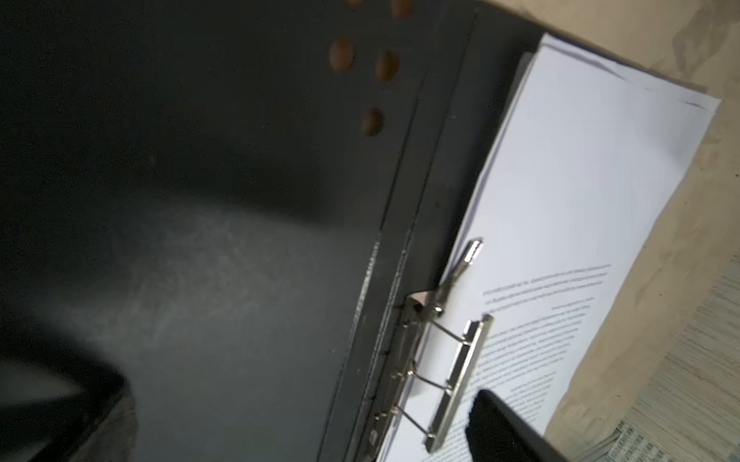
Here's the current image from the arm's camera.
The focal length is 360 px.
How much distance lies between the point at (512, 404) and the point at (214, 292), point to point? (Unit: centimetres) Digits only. 26.5
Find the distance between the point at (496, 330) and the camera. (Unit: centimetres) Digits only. 22.3
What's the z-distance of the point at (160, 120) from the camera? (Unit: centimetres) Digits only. 7.3
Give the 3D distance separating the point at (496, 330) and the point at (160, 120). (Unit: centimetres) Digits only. 20.5
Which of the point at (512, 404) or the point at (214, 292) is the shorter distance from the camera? point at (214, 292)
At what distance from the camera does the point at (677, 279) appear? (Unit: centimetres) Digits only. 45.1
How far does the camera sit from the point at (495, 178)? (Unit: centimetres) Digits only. 15.8
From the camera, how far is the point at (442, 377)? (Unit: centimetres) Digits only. 20.2
